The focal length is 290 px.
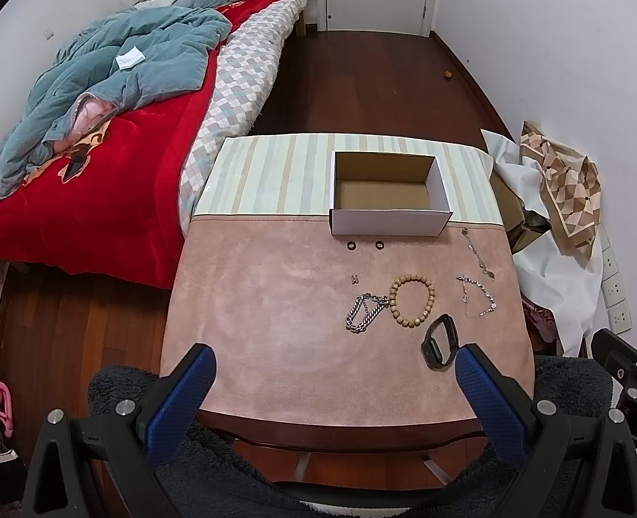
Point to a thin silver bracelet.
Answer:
(477, 297)

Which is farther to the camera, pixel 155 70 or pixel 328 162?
pixel 155 70

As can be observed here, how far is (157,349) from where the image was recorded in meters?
0.824

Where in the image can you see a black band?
(440, 342)

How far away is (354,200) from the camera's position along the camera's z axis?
19.37 inches

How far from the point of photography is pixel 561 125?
2.352 feet

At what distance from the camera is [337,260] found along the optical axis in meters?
0.444

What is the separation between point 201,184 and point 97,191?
26.5cm

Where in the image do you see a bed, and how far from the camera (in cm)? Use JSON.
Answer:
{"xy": [95, 152], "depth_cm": 55.1}

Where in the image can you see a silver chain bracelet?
(364, 313)

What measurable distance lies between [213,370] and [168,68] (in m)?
0.831

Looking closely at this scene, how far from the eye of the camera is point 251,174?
0.534 metres

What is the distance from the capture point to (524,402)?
0.209 feet

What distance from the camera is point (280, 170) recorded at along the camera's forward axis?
20.99 inches

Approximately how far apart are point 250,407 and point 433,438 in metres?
0.257

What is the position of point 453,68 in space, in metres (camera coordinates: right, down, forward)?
(0.920, -1.336, 1.544)

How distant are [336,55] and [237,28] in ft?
3.134

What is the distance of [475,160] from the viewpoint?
21.00 inches

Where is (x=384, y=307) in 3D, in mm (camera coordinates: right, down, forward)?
(95, 70, 408)

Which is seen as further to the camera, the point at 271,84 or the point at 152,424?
the point at 271,84

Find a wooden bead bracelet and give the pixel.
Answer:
[411,302]

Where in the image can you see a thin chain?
[473, 249]

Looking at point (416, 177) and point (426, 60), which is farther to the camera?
point (426, 60)
